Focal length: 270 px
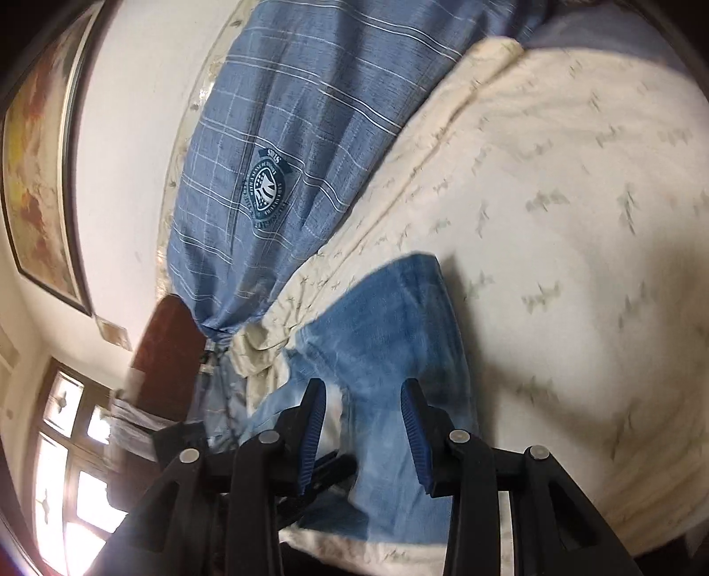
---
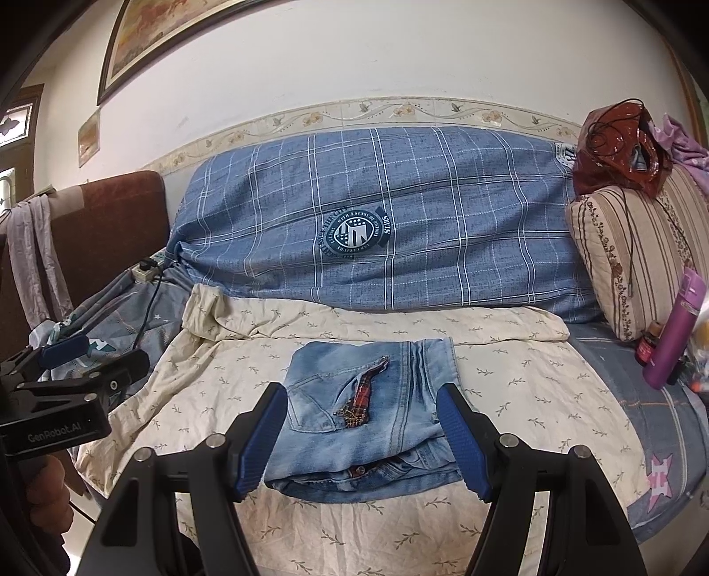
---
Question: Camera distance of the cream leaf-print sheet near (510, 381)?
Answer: 341 mm

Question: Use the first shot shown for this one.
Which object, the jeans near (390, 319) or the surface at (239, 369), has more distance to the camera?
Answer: The surface at (239, 369)

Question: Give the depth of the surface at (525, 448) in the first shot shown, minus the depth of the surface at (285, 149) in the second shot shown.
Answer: -476 mm

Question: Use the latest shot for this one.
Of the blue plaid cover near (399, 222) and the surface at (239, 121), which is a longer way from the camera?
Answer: The surface at (239, 121)

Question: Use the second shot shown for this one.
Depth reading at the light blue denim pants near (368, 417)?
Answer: 257 mm

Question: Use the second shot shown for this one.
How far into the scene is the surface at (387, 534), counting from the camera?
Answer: 199 mm

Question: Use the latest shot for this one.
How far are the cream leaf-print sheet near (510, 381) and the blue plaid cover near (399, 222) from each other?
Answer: 389 mm

